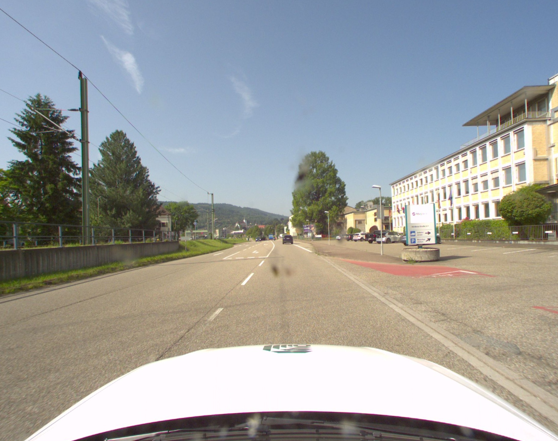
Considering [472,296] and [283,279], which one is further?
[283,279]

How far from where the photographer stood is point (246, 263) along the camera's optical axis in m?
16.9

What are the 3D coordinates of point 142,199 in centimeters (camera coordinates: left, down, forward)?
(2732, -399, 5916)

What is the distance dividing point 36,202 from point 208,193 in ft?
102

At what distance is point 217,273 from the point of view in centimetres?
1230

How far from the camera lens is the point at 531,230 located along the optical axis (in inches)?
1007

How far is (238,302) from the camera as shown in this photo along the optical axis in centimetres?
662

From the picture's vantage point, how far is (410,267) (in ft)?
40.9

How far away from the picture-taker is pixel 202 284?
9529 millimetres

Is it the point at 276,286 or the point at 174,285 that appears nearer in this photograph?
the point at 276,286

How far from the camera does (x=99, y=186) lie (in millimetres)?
55283

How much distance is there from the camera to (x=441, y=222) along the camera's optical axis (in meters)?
44.1

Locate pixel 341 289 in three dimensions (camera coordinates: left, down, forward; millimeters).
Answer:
(-1762, 1932, 8186)

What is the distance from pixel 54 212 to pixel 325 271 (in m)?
36.0

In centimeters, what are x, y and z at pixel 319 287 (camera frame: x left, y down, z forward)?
(-118, 197, 852)

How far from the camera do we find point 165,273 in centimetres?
1288

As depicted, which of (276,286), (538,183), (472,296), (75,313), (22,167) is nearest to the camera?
(75,313)

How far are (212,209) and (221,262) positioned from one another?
47.2 m

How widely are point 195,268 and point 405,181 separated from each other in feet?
168

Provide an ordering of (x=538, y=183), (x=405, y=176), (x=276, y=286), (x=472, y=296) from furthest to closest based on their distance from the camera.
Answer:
(x=405, y=176), (x=538, y=183), (x=276, y=286), (x=472, y=296)

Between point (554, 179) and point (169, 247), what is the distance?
37.6m

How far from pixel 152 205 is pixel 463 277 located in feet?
203

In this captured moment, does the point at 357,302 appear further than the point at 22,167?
No
